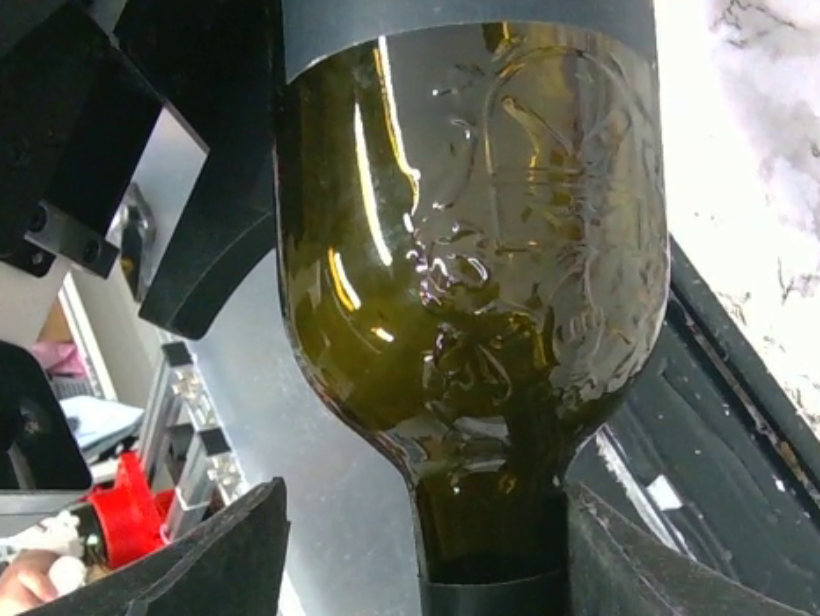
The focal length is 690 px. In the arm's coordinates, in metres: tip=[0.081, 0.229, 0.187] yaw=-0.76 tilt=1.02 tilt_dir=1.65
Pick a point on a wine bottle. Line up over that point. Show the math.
Wine bottle: at (474, 249)
Going straight down, the gripper lands at: (799, 370)
Offset right in the picture ≈ 0.032 m, after correcting for the viewing angle (in raw pixels, the point is left of the landing spot)
Offset up in the picture ≈ 0.052 m
Picture right, in the arm's axes = (cos(yaw), sin(yaw)) = (cos(-0.76), sin(-0.76)) = (0.725, -0.689)
Picture up, in the arm's axes = (-sin(yaw), cos(yaw)) = (0.689, 0.725)
Move = offset right × picture right + offset up × picture up = 0.032 × (0.725, -0.689) + 0.052 × (0.689, 0.725) = (0.059, 0.016) m
Goal = tip + move = (0.081, 0.229) + (0.059, 0.016) = (0.140, 0.245) m
Distance to move = √(0.059² + 0.016²) = 0.061 m
Already lined up (within 0.02 m)? 0.061 ≥ 0.02, so no
